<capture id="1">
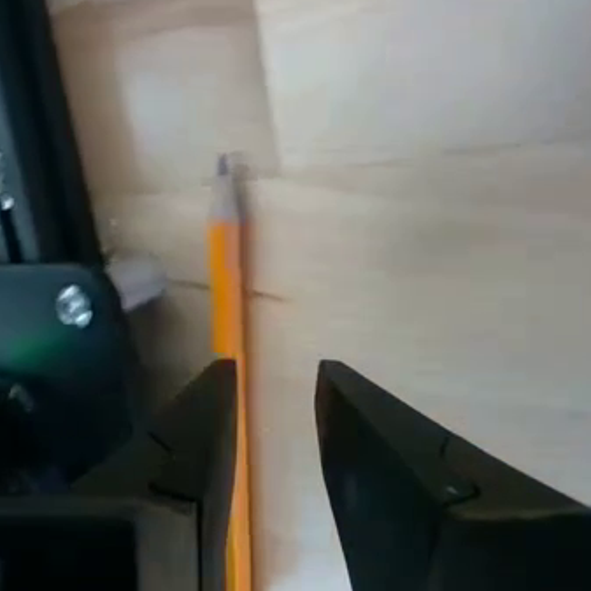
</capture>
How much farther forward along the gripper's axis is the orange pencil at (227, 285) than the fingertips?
I'd say 28 millimetres.
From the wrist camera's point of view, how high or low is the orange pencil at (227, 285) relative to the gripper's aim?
That's 9 millimetres up, gripper frame.
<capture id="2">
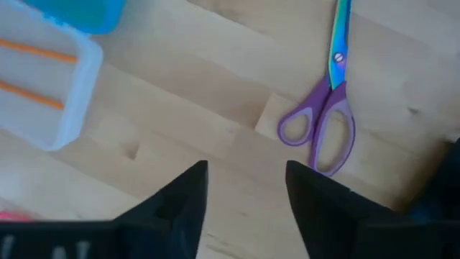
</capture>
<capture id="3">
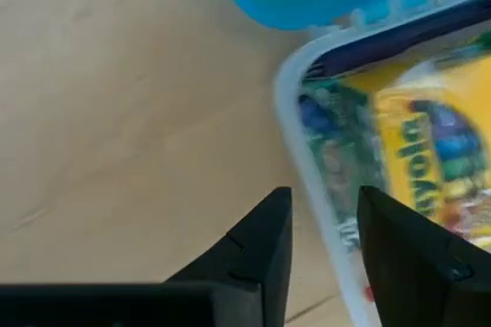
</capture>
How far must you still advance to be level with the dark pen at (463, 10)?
56 millimetres or so.
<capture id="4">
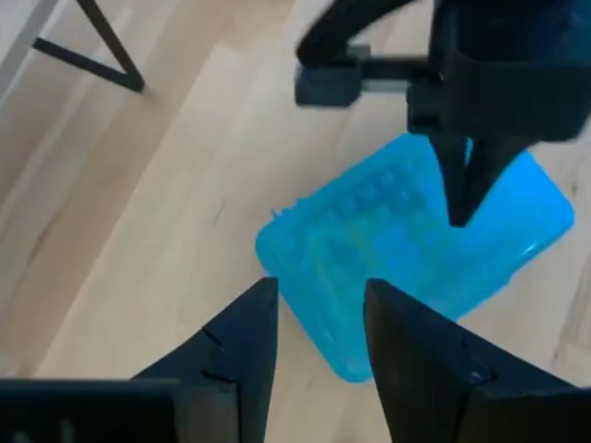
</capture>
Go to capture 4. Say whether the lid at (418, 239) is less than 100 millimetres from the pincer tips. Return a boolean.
False
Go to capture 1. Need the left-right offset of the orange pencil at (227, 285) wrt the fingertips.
Approximately 9 millimetres to the left.
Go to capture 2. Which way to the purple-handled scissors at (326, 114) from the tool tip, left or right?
I'd say right.
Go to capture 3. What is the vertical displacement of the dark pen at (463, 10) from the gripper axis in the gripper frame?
Shift 52 millimetres up to line up.
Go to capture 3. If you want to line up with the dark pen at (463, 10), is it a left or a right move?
Right for the dark pen at (463, 10).
